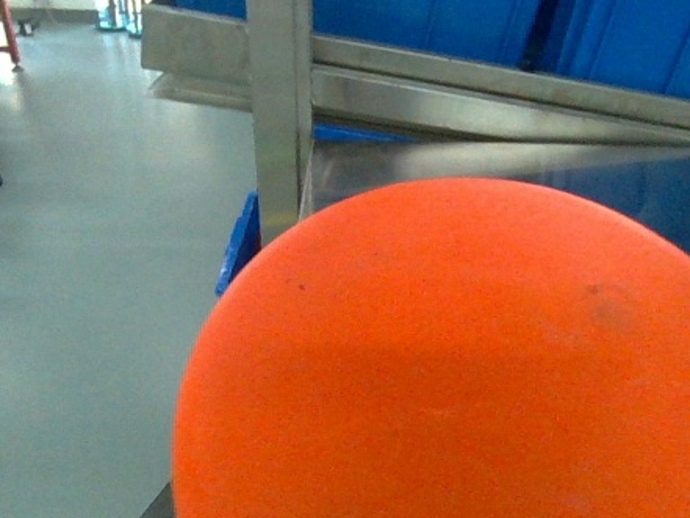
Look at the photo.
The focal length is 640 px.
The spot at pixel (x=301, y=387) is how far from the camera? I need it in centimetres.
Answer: Roughly 6.4 centimetres.
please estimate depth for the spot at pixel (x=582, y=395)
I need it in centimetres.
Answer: 6.1 centimetres or so.
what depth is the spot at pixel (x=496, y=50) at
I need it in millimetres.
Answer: Roughly 811 millimetres.
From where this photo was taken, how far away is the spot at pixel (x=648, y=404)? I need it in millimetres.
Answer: Close to 60 millimetres.
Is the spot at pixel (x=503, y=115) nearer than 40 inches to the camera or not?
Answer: yes
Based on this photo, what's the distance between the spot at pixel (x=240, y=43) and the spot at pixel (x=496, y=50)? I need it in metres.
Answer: roughly 0.330 metres
